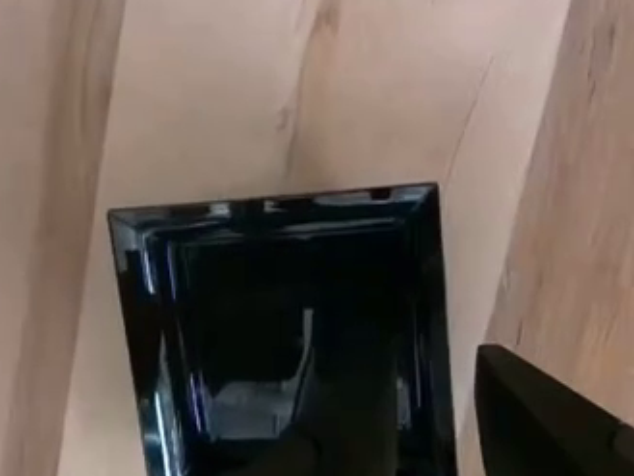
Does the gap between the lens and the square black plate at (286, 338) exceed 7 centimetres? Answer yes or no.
yes
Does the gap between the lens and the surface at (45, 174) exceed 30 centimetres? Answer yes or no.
no
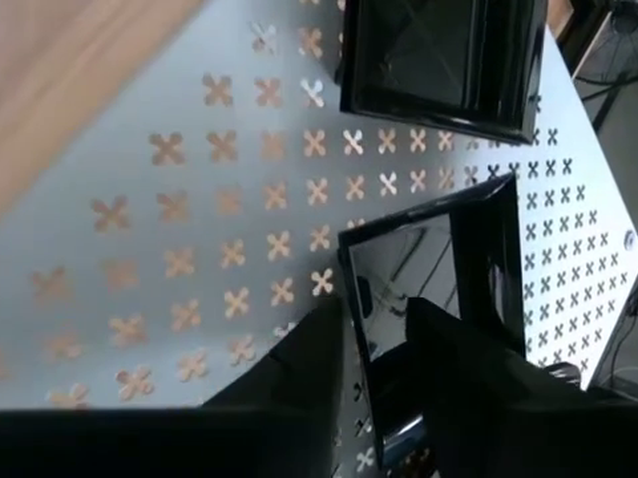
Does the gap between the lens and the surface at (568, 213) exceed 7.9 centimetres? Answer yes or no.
yes
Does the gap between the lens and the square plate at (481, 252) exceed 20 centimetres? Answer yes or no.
no
